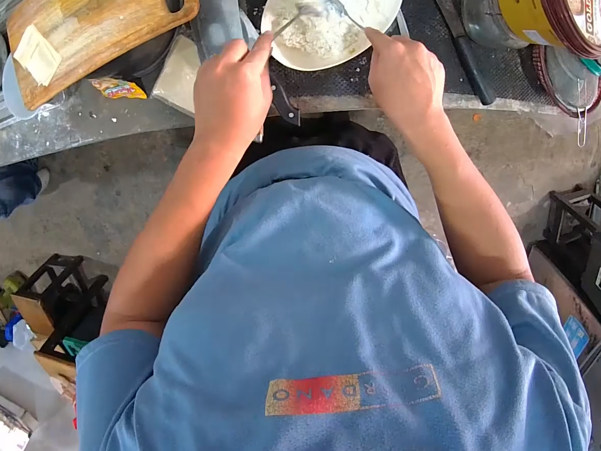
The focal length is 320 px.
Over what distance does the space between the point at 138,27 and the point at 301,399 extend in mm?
393

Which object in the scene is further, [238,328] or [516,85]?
[516,85]

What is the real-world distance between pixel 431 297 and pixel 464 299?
0.120ft

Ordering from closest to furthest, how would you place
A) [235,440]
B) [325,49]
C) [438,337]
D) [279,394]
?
[235,440] → [279,394] → [438,337] → [325,49]

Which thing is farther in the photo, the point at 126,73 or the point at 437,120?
the point at 126,73

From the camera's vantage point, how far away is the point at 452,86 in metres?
0.45

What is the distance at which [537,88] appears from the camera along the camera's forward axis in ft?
1.41

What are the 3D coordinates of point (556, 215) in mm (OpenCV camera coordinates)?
(1482, -25, 1387)

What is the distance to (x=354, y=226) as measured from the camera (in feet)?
0.95

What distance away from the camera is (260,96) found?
0.29 meters

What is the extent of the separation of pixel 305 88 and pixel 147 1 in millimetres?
273

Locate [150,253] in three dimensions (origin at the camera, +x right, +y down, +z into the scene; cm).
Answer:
(-14.8, 3.0, 28.9)

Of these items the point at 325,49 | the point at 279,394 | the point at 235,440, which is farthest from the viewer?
the point at 325,49

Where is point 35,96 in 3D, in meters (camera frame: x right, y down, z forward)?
(-0.378, -0.179, 0.305)

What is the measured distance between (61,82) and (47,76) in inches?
1.08

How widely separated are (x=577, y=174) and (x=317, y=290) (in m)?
2.10

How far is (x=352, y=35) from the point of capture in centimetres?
39.2

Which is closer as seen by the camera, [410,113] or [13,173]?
[410,113]

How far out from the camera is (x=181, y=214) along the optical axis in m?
0.29

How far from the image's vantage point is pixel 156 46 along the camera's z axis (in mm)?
395

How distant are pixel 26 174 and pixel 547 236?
2.96 metres

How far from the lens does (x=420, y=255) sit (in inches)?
10.90

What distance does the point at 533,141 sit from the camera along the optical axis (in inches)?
49.57
